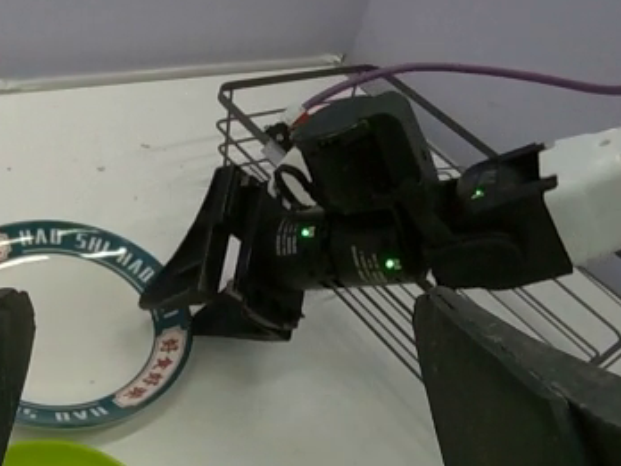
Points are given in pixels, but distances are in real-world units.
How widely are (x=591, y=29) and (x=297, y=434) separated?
1.997 feet

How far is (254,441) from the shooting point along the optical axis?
501mm

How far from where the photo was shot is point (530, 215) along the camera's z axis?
395 mm

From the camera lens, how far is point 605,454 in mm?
76

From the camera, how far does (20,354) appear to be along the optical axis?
5.50 inches

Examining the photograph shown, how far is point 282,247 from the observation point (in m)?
0.48

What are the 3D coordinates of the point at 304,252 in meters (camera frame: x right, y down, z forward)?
(-0.005, 0.013, 0.466)

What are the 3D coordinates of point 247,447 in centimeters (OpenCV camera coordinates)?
(-4.6, 15.2, 49.6)

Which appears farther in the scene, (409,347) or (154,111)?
(154,111)

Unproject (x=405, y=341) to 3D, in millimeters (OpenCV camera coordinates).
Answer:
(85, 98, 639)

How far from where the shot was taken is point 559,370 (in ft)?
0.32

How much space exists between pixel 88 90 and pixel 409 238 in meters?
0.49

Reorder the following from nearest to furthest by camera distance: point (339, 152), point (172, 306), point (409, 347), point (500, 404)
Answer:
point (500, 404) → point (339, 152) → point (172, 306) → point (409, 347)

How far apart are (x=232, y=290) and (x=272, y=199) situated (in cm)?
7.3

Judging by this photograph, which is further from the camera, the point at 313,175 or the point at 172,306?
the point at 172,306

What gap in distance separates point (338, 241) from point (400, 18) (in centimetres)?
66.8

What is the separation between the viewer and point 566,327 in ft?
2.46

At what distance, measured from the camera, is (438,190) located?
426 mm

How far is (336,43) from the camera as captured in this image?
3.547 ft

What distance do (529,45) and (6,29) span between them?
2.054 ft

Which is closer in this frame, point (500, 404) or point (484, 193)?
point (500, 404)

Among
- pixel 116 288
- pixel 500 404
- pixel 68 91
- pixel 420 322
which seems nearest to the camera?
pixel 500 404

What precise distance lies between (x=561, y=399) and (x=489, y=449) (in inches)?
1.02
